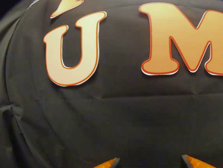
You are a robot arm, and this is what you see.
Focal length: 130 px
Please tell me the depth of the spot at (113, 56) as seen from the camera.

41.9 cm

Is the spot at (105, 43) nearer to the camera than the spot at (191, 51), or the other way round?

the spot at (191, 51)

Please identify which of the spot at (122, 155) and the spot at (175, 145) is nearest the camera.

the spot at (175, 145)

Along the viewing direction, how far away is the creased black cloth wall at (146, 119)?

40.9 cm

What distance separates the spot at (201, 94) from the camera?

34.1 cm

